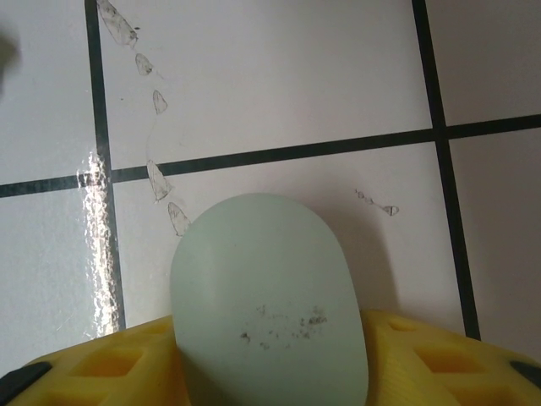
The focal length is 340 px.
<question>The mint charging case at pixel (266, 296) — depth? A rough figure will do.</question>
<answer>3 inches</answer>
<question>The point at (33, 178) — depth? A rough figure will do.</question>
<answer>4 inches</answer>
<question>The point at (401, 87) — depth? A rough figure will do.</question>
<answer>4 inches</answer>
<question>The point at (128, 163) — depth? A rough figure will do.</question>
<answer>4 inches</answer>
